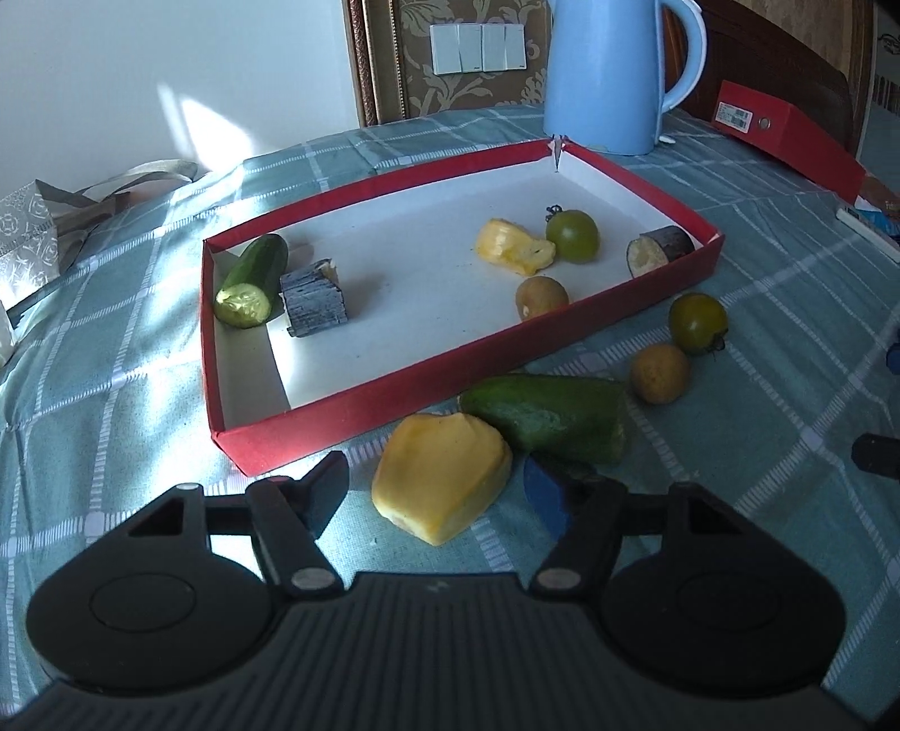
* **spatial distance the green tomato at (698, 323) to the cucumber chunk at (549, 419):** 10.8cm.
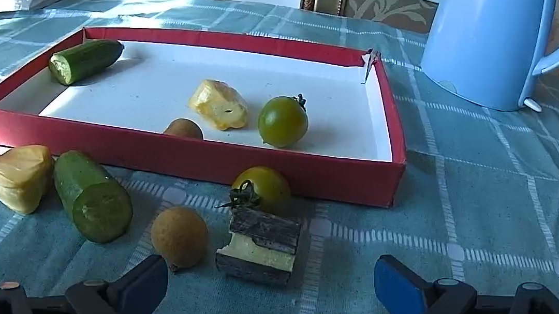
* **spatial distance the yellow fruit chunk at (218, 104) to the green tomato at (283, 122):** 5.1cm.
